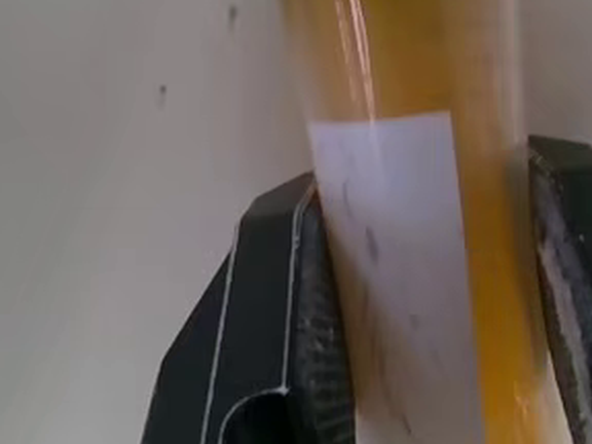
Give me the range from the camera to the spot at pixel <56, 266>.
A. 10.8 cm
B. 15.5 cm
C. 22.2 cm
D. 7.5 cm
A. 10.8 cm
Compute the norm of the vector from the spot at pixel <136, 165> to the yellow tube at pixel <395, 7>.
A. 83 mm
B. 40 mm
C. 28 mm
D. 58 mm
B. 40 mm
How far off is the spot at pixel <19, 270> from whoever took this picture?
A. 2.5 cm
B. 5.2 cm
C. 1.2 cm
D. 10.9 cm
D. 10.9 cm
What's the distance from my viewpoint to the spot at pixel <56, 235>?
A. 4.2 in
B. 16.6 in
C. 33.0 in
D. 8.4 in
A. 4.2 in
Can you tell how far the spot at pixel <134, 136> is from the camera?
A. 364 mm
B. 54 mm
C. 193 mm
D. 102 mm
D. 102 mm
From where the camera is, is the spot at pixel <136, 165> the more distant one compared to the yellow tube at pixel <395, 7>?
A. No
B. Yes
B. Yes
